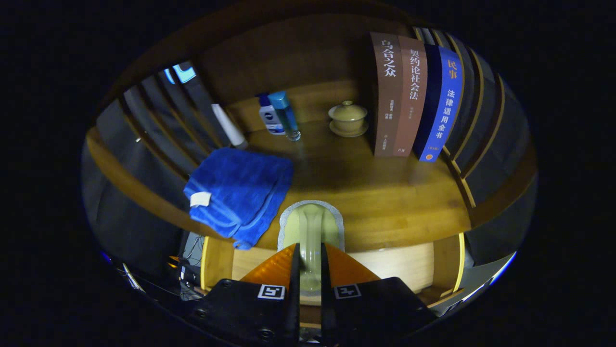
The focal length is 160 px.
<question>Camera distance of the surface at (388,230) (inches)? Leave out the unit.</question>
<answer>7.9</answer>
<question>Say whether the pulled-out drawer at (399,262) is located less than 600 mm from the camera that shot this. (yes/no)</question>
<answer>yes</answer>
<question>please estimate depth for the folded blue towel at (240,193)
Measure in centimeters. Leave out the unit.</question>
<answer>22.3</answer>
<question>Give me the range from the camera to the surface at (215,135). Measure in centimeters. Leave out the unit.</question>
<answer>33.0</answer>
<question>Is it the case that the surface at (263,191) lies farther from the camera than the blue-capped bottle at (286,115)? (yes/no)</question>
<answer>no</answer>
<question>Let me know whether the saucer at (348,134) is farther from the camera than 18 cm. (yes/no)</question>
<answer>yes</answer>
